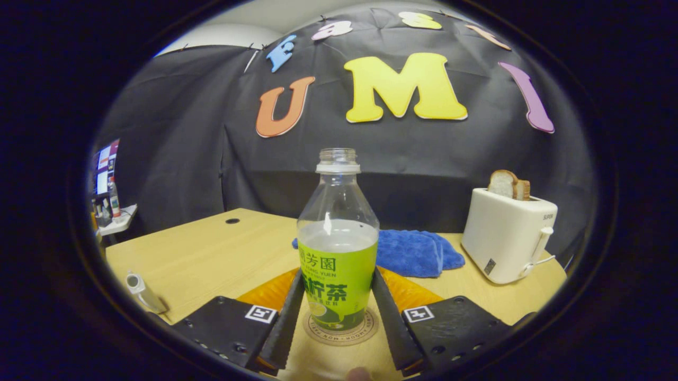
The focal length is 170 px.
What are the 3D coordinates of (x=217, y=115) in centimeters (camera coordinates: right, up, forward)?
(-80.7, 59.2, 76.6)

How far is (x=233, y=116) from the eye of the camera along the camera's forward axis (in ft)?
2.562

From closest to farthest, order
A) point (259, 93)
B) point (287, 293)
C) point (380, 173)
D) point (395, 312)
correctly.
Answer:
1. point (395, 312)
2. point (287, 293)
3. point (380, 173)
4. point (259, 93)

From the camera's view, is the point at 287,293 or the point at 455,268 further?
the point at 455,268

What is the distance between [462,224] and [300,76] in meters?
0.910

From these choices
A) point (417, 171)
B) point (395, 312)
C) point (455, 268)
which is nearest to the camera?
point (395, 312)

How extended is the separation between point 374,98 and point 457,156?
0.310 meters

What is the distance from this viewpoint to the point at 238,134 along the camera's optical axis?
75.3 centimetres

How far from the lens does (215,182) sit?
2.682 ft

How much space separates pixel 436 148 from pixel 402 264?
12.58 inches

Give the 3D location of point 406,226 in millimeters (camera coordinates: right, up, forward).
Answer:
(186, -103, 449)

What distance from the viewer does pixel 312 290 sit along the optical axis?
106mm

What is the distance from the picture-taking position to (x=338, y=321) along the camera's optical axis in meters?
0.108

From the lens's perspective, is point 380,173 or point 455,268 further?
point 380,173

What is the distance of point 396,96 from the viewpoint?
0.398 m

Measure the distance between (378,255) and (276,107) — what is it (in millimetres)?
772

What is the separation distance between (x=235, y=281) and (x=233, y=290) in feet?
0.088

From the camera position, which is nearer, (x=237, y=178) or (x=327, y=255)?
(x=327, y=255)

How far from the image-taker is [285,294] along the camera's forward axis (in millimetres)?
89

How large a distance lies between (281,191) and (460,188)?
0.603 m

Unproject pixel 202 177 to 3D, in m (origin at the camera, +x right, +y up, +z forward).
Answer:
(-0.820, 0.117, 0.747)

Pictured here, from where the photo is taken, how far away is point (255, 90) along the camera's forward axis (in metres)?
0.727

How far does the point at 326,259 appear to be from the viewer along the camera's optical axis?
9.5cm
